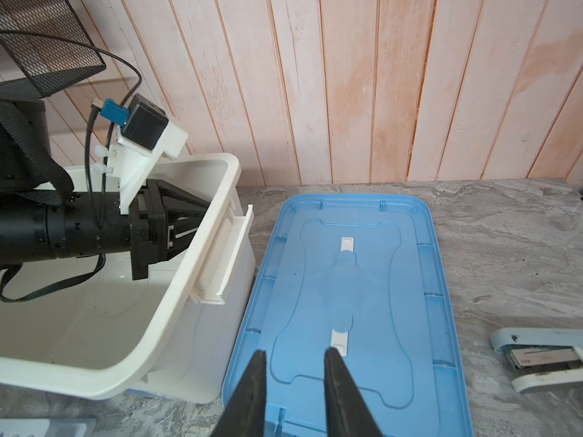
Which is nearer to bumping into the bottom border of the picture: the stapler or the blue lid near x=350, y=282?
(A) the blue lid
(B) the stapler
(B)
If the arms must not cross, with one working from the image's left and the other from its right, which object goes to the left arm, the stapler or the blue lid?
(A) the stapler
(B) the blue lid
(B)
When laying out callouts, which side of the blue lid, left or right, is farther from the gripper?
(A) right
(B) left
(A)
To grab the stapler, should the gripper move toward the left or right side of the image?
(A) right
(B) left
(A)
